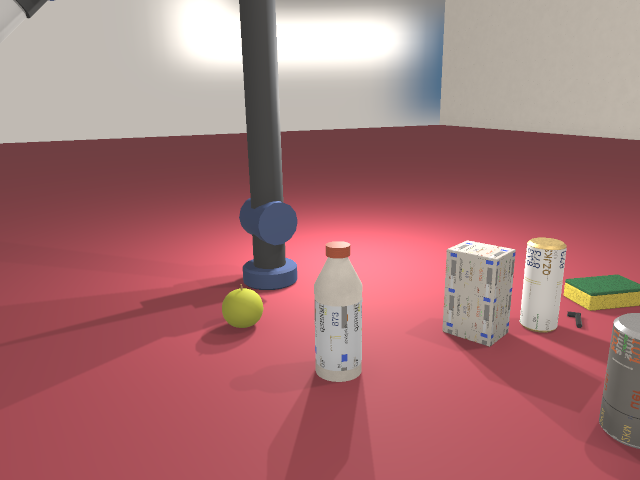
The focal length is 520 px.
Looking through the camera, the can at (542, 284) is about 74.8 cm away.
From the look of it, the bottle at (338, 316) is 62.3 cm from the camera.
The sponge at (603, 292) lies at roughly 83.7 cm from the camera.
When point (455, 170) and the box at (478, 291) are compared by distance to the camera, the closer is the box at (478, 291).
